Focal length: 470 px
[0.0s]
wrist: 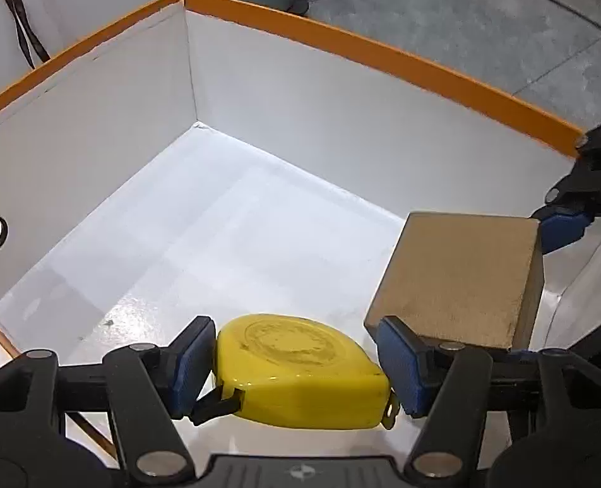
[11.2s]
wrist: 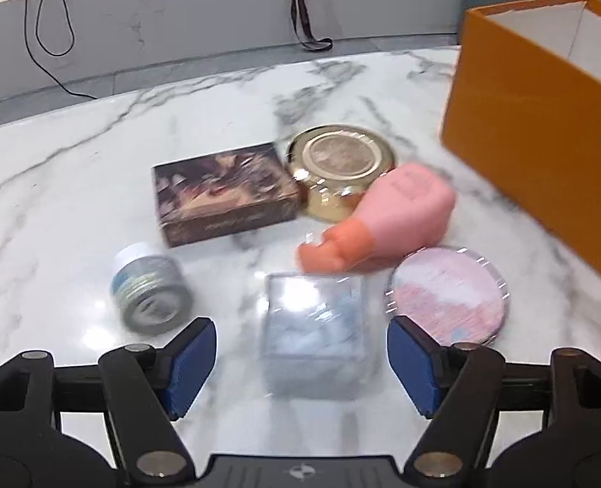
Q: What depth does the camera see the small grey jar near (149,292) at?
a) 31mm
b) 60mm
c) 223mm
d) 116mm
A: c)
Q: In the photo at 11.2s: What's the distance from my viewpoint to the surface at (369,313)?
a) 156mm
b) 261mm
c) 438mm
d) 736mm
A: b)
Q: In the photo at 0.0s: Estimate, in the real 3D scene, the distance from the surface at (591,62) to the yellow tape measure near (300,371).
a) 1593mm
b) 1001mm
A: a)
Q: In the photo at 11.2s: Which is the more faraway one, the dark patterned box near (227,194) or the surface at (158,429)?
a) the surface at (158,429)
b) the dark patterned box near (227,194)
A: b)
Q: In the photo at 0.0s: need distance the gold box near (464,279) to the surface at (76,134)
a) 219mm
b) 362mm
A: a)
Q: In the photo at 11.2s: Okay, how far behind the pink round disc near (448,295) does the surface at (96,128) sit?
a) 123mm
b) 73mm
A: a)
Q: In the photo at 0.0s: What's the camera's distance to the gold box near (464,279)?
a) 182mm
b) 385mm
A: a)
